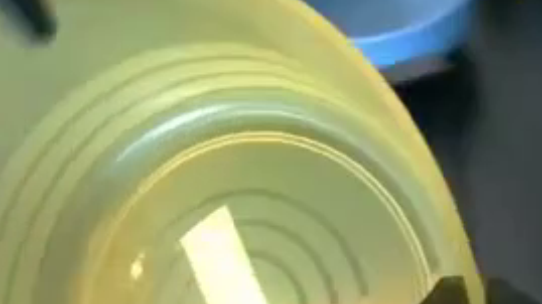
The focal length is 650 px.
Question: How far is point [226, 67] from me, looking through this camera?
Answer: About 5.5 inches from the camera.

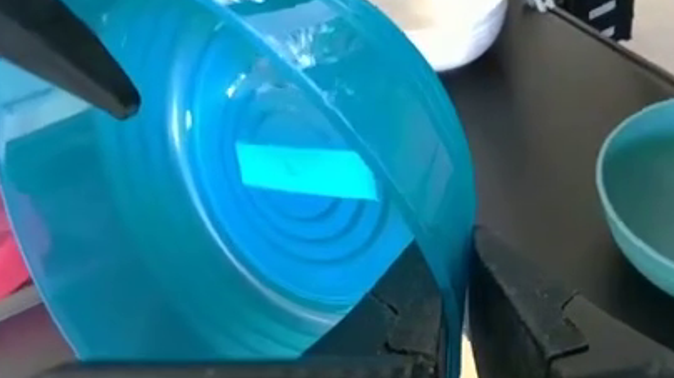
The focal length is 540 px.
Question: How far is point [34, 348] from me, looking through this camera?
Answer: About 17.9 inches from the camera.

